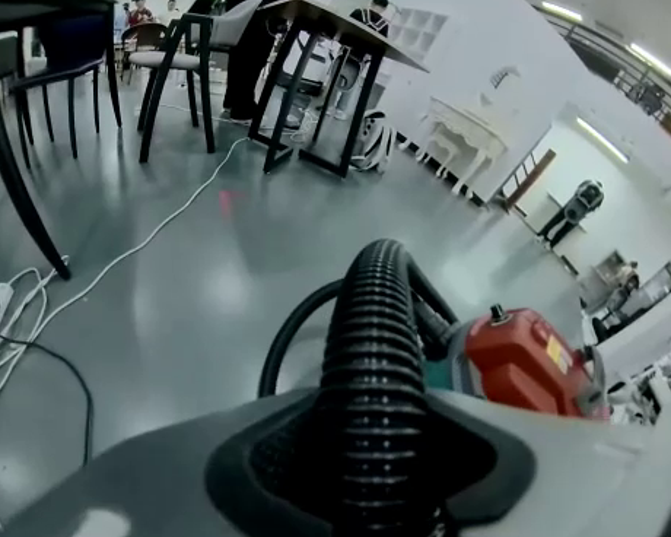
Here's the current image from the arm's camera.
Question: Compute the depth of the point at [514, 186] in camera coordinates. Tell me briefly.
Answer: Depth: 291.7 centimetres.

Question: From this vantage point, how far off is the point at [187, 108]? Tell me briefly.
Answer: Roughly 130.0 centimetres.

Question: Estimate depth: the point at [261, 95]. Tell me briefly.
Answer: Approximately 104.6 centimetres.

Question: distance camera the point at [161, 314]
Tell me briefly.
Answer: Looks like 46.8 centimetres.

